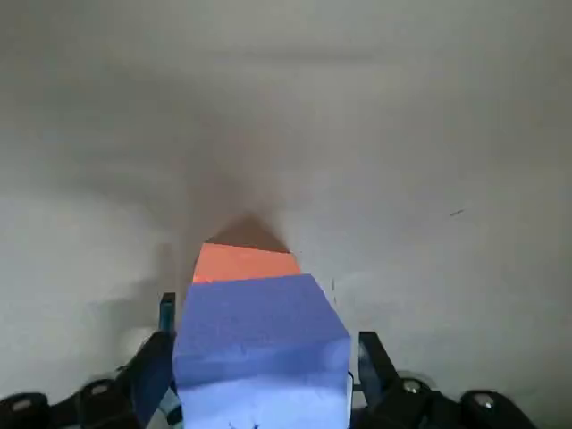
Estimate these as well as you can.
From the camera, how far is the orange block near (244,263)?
Approximately 20.1 centimeters.
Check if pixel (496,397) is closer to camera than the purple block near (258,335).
Yes.
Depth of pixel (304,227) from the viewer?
Approximately 23.2 centimeters.
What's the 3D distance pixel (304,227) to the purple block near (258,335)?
Approximately 12.1 centimeters.
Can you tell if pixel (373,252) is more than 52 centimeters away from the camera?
No.
